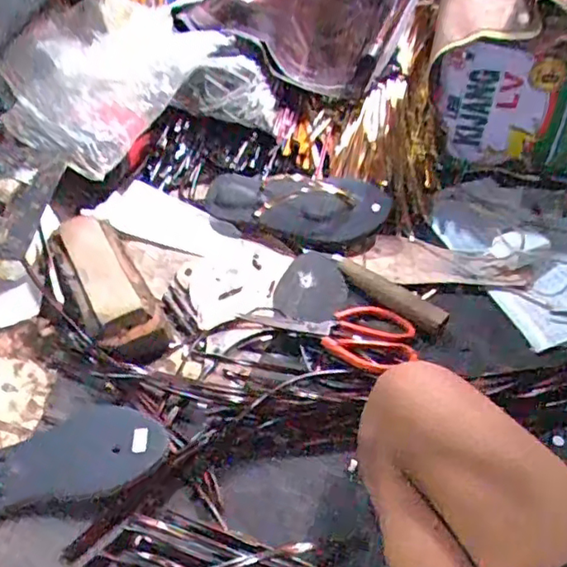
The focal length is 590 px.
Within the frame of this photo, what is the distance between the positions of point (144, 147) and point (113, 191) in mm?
79

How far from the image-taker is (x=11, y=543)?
54.6 centimetres

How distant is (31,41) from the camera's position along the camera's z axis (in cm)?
90.2

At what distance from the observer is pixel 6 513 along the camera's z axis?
0.56m

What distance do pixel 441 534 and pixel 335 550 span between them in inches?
4.45

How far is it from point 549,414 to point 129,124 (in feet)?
2.15

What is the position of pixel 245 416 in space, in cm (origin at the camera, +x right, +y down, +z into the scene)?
(-4.0, 13.8, 61.3)

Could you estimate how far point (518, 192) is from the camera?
2.865 feet

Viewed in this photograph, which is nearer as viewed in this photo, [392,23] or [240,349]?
[240,349]

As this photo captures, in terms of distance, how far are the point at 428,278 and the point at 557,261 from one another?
0.16m

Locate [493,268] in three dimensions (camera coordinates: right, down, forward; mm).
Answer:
(268, -20, 753)

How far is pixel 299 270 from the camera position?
30.19 inches

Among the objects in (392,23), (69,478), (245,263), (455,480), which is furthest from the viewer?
(392,23)

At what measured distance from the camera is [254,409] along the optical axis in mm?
616

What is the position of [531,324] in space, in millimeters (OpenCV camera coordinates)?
(297, 49, 708)

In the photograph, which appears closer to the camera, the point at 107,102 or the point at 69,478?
the point at 69,478

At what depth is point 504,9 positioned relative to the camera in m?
0.79

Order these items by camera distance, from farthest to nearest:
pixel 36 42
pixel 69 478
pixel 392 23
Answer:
pixel 392 23
pixel 36 42
pixel 69 478

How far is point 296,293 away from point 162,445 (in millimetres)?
252

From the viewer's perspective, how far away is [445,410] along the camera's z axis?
20.46 inches

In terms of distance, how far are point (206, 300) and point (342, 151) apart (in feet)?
1.00

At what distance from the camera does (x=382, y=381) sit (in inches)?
21.03

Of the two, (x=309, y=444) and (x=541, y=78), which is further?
(x=541, y=78)
